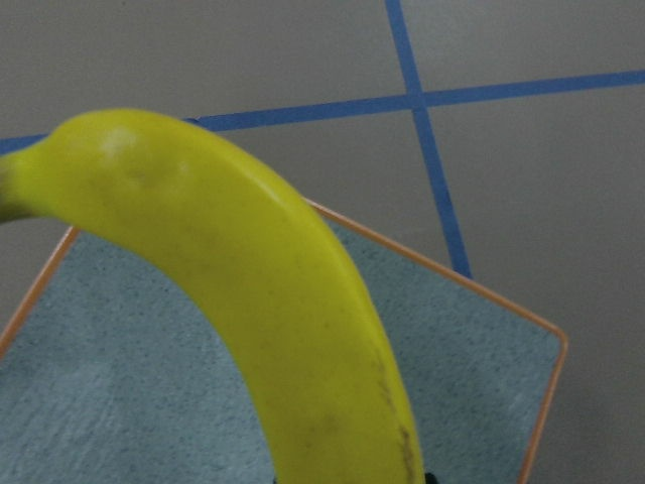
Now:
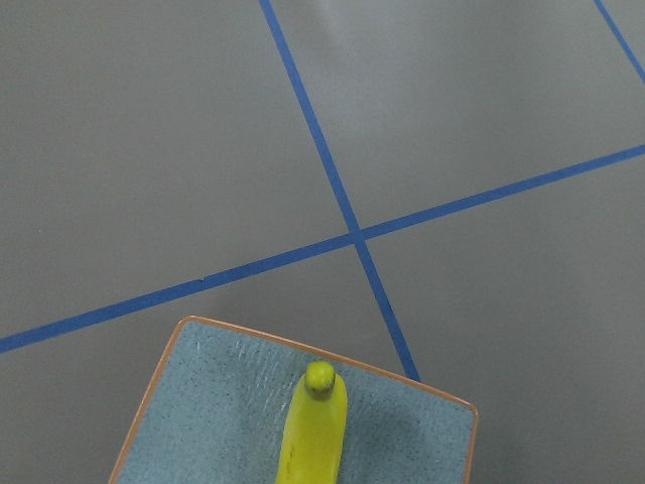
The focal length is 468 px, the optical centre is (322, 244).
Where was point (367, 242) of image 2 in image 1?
[429, 110]
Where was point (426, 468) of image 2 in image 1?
[476, 410]
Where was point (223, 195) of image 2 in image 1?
[242, 17]
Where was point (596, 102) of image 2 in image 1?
out of view
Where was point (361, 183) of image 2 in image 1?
[432, 31]
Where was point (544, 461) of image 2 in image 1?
[634, 439]
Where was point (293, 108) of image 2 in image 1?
out of view
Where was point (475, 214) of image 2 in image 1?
[583, 98]
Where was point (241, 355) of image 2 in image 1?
hidden
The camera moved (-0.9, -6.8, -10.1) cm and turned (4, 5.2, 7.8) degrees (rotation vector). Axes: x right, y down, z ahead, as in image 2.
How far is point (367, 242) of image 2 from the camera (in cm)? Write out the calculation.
Match in image 1: (429, 110)
Lens distortion: small
With the camera's turn undone = (429, 110) rotated by (-4, -5.2, -7.8) degrees = (367, 136)
Shift in y = 136 − 242 = -106 px
Pixels from centre = 136 − 244 = -108 px
Depth = (focal length × move down − pixels from centre × move ahead) ÷ shift = (468 × (-6.8) − (-108) × (-10.1)) ÷ (-106) = (-3182.4 − 1090.8) ÷ (-106) = -4273.2 ÷ (-106) = 40.3 cm
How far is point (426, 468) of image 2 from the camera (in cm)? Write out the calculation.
Match in image 1: (476, 410)
Lens distortion: small
With the camera's turn undone = (476, 410) rotated by (-4, -5.2, -7.8) degrees = (457, 423)
Shift in y = 423 − 468 = -45 px
Pixels from centre = 423 − 244 = 179 px
Depth = (focal length × move down − pixels from centre × move ahead) ÷ shift = (468 × (-6.8) − 179 × (-10.1)) ÷ (-45) = (-3182.4 − (-1807.9)) ÷ (-45) = -1374.5 ÷ (-45) = 30.5 cm
